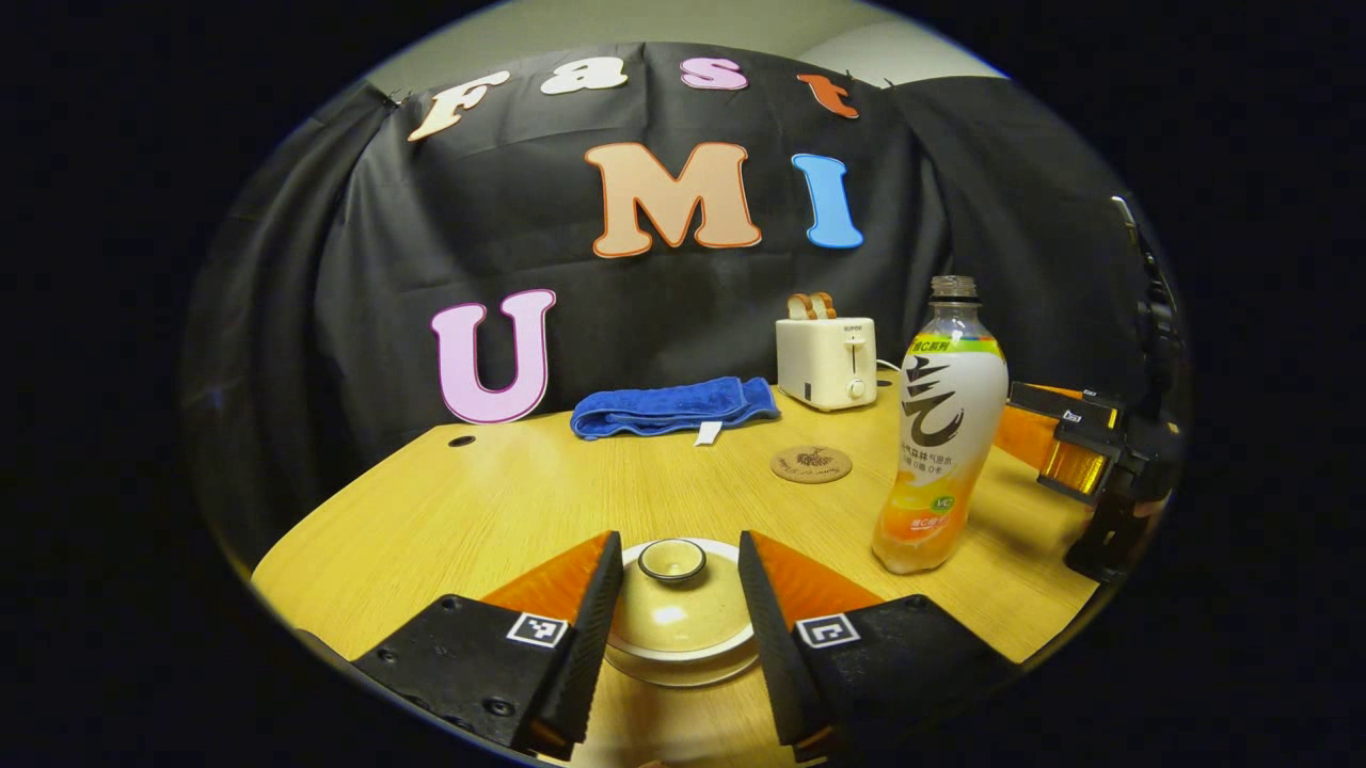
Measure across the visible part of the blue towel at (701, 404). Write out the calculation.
Actual span ≈ 38.1 cm
Edges: (570, 420), (772, 396)
Span in pixels = √((772 - 570)² + (420 - 396)²) = 203 px
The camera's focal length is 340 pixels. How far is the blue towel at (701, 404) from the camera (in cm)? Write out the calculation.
Depth = focal length × actual span / span in pixels = 340 × 38.1 / 203 = 63.8 cm
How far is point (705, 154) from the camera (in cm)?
66.3
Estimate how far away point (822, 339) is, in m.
0.561
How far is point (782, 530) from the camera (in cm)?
25.7
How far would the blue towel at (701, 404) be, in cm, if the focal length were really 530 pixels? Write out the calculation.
Depth = focal length × actual span / span in pixels = 530 × 38.1 / 203 = 99.5 cm
